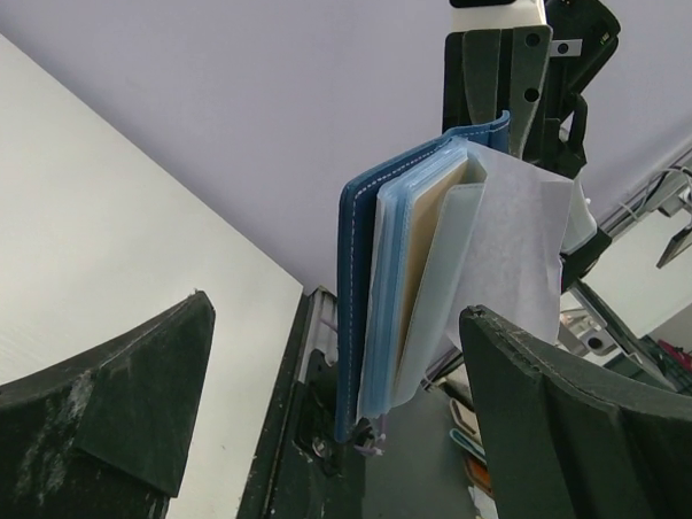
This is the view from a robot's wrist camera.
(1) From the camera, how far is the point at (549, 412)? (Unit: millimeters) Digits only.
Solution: 82
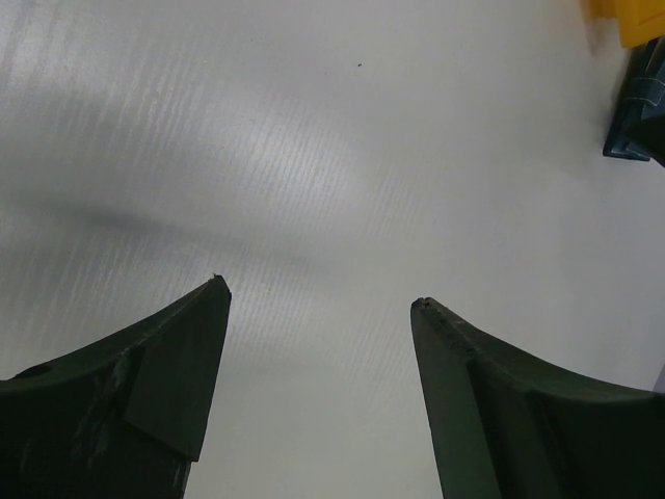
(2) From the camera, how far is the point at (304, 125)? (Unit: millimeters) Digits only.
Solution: 196
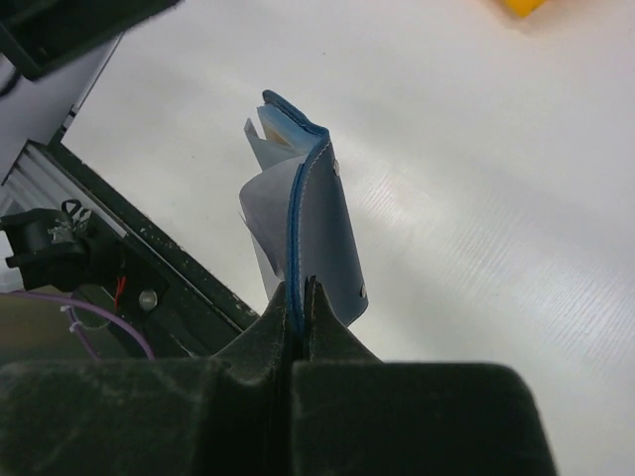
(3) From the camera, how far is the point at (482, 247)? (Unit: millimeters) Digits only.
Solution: 406
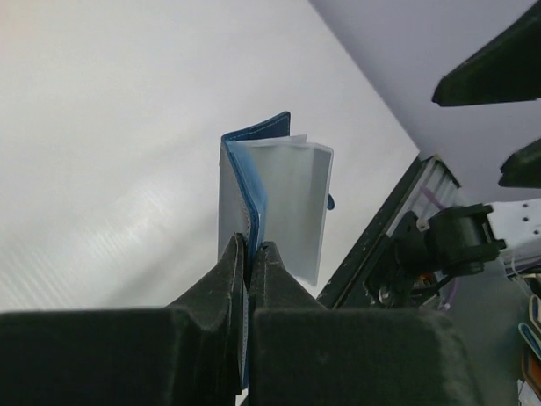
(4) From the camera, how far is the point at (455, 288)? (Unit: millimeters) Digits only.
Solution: 598
